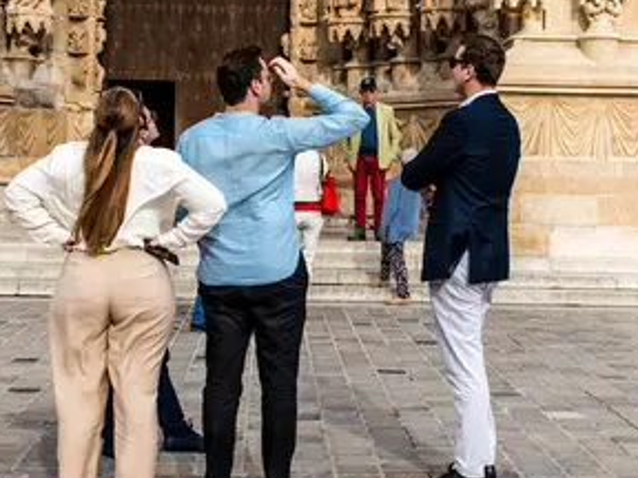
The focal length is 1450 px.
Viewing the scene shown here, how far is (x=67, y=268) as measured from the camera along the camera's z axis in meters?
5.13

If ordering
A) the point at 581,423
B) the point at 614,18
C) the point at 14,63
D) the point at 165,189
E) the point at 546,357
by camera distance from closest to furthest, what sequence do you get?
1. the point at 165,189
2. the point at 581,423
3. the point at 546,357
4. the point at 614,18
5. the point at 14,63

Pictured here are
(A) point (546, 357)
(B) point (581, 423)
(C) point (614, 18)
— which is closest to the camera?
(B) point (581, 423)

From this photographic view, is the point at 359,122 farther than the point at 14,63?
No

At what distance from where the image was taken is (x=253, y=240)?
5265mm

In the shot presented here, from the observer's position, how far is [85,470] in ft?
16.9

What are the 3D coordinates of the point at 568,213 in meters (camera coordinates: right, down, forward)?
(2.35, -0.24, 13.72)

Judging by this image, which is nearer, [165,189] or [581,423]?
[165,189]

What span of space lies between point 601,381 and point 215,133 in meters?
3.88

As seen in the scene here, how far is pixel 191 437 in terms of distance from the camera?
645 centimetres

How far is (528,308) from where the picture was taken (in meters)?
12.1

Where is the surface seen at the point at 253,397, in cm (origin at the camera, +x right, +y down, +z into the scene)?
(-35, 85, 788)

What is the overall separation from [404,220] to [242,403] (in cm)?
431

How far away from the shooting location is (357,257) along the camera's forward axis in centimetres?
1324

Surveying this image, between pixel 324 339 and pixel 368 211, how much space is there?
6.49 m

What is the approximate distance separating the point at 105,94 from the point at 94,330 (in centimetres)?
83

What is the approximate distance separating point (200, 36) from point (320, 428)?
12.3 meters

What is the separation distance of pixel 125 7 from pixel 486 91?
13.4 m

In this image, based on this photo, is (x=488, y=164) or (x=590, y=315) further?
(x=590, y=315)

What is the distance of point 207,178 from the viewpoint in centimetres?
532

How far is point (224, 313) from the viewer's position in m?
5.31

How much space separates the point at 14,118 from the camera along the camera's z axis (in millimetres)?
17134

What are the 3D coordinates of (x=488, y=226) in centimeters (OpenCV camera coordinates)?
(66, -5, 564)
